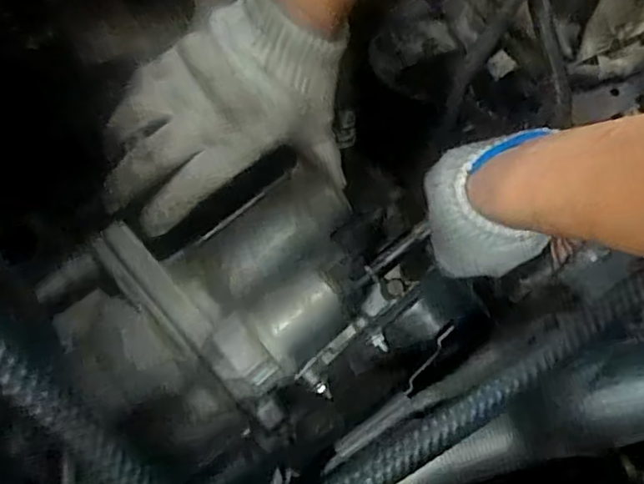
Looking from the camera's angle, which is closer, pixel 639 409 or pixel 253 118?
pixel 639 409

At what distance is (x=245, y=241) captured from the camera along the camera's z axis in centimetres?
42.8

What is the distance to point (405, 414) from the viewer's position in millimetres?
423

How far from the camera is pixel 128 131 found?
39.9 cm

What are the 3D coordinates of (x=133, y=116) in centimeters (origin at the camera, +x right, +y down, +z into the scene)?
(-11.6, -7.8, 39.6)

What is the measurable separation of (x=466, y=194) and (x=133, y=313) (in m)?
0.21

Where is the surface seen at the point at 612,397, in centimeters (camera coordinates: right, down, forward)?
(12.6, 6.7, 27.8)

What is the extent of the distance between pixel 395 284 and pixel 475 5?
202 millimetres

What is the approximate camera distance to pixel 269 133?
15.15 inches

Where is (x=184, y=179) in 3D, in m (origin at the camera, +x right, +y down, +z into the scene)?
(-0.083, -0.038, 0.390)

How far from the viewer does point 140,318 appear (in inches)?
15.51

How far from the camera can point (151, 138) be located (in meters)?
0.38

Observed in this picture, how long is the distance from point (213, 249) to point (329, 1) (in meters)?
0.17

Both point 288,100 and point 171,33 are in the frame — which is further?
point 171,33

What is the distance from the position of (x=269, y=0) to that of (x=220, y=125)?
7.7 centimetres

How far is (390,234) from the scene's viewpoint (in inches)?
19.77

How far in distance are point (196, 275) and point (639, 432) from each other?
0.860ft

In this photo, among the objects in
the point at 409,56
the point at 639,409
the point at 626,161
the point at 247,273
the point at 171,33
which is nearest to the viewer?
the point at 626,161

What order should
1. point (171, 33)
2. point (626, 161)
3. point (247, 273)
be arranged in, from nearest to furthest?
point (626, 161)
point (247, 273)
point (171, 33)

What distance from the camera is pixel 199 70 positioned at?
0.38m

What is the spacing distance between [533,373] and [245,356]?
17.6 centimetres

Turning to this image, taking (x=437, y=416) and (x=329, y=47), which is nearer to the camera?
(x=437, y=416)

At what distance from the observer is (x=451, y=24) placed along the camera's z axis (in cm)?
38.6
